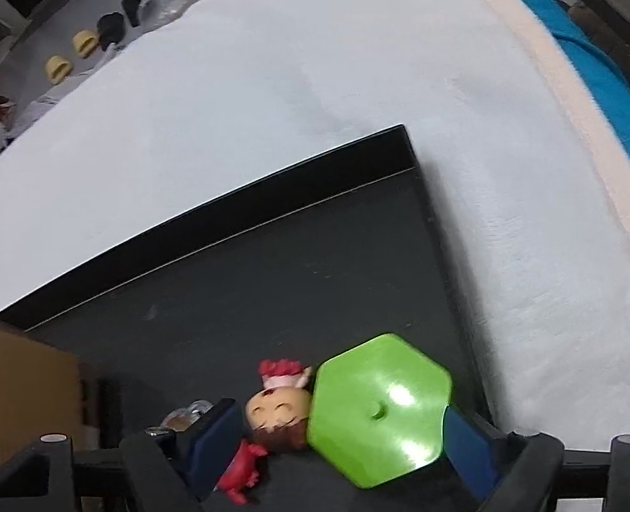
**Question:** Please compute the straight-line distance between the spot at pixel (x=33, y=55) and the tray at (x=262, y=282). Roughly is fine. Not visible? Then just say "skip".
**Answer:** 2.57 metres.

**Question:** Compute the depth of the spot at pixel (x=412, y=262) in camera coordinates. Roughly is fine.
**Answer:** 0.24 metres.

